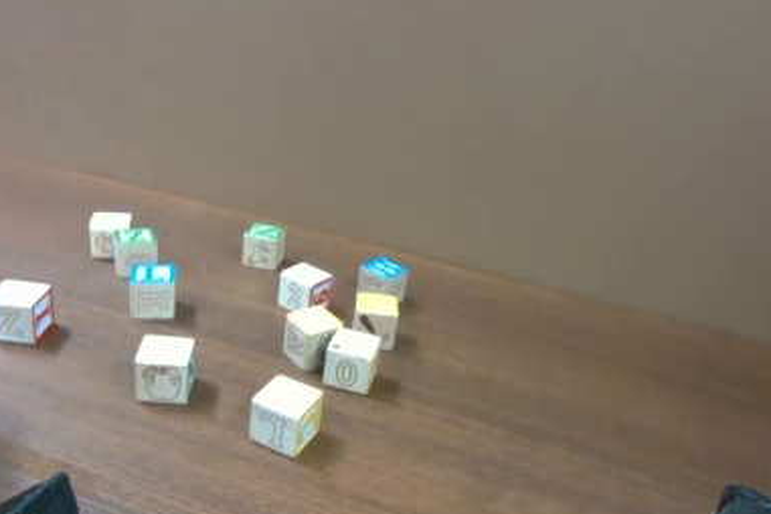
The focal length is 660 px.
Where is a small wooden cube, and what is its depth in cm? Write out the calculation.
Pixel: (282, 421)
Edges: (270, 448), (299, 383)
Size in pixels = √((299 − 270)² + (448 − 383)²) = 71 px
True size ≈ 3.9 cm
Depth = focal length × true size ÷ size in pixels = 660 × 3.9 ÷ 71 = 36.3 cm
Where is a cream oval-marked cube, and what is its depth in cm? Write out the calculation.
Pixel: (353, 347)
Edges: (345, 388), (357, 333)
Size in pixels = √((357 − 345)² + (388 − 333)²) = 56 px
True size ≈ 3.7 cm
Depth = focal length × true size ÷ size in pixels = 660 × 3.7 ÷ 56 = 43.6 cm
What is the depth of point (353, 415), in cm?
40.7
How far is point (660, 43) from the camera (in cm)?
52.2
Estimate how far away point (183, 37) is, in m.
0.632
